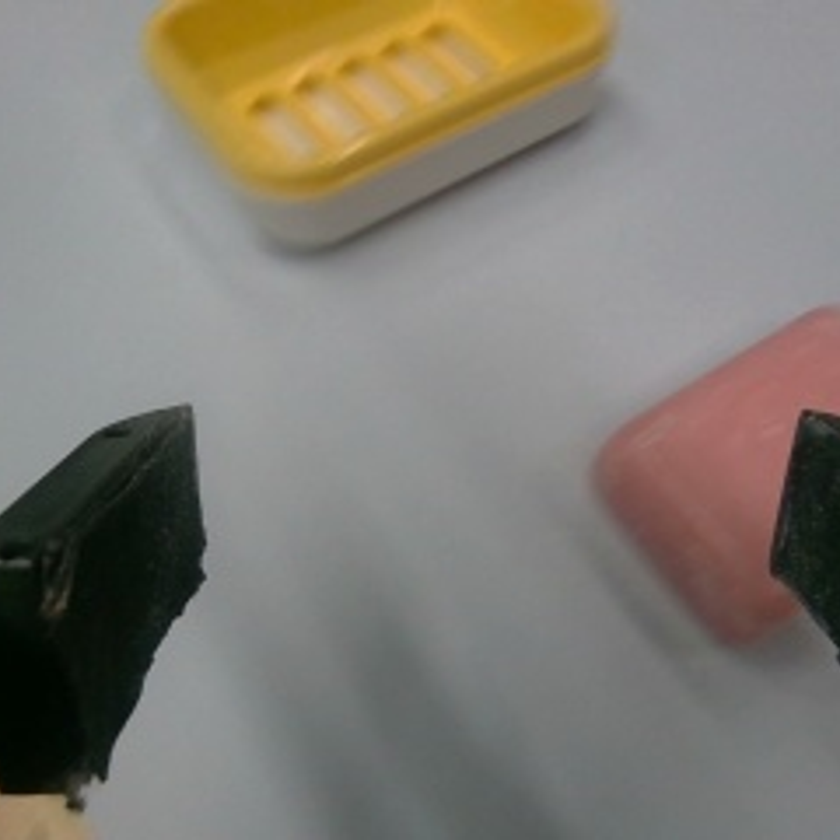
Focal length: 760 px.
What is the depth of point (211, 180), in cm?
24.5
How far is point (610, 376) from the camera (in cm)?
21.0
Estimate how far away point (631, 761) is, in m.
0.162
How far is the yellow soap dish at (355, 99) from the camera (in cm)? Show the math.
Physical size ≈ 11.8 cm
Edge pixels: (187, 122), (575, 122)
Size in pixels = 575 - 187 = 388 px
Distance = focal length · physical size / size in pixels = 760 · 11.8 / 388 = 23.1 cm
